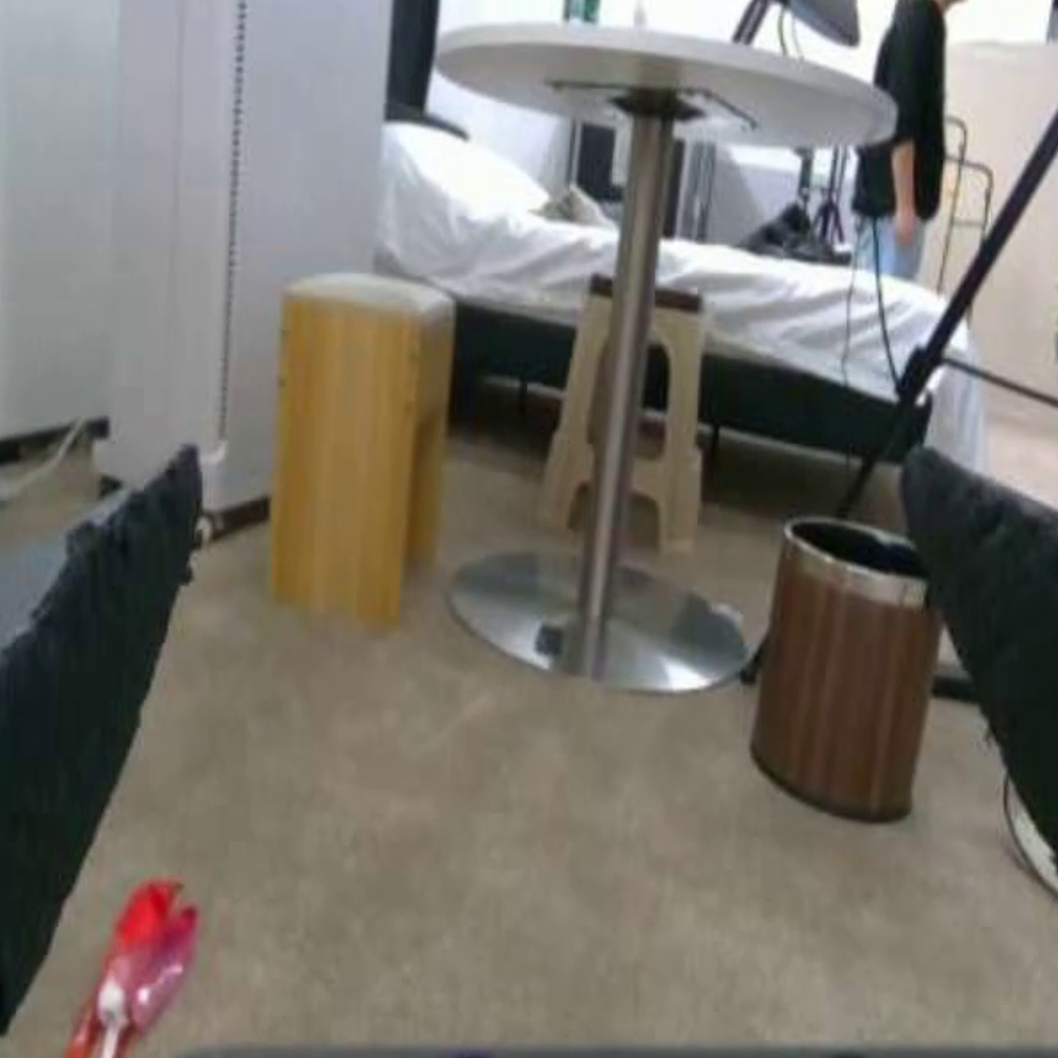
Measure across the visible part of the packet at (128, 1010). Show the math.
Real size ≈ 5.6 cm
Edge pixels: (91, 996), (156, 1022)
Size in pixels = √((156 − 91)² + (1022 − 996)²) = 70 px
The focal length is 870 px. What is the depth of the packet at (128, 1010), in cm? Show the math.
Depth = focal length × real size ÷ size in pixels = 870 × 5.6 ÷ 70 = 69.6 cm
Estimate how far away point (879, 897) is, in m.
0.997
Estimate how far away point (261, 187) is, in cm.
161.7
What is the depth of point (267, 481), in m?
1.758
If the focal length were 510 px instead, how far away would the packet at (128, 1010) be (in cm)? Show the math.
Depth = focal length × real size ÷ size in pixels = 510 × 5.6 ÷ 70 = 40.8 cm
